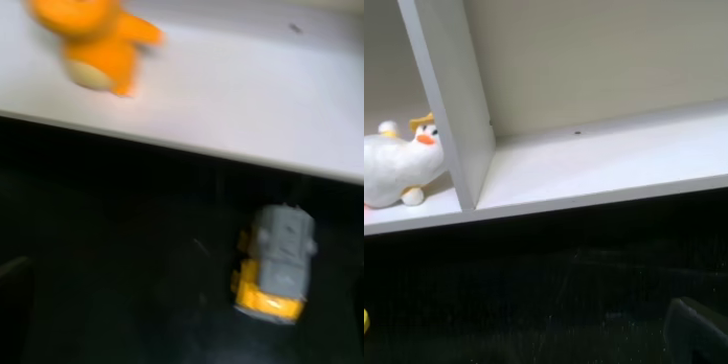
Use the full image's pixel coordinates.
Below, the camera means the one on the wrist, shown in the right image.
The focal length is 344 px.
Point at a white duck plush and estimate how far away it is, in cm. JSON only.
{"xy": [392, 169], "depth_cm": 33.5}
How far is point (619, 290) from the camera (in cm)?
31.3
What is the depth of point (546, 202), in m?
0.310
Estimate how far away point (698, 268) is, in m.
0.315
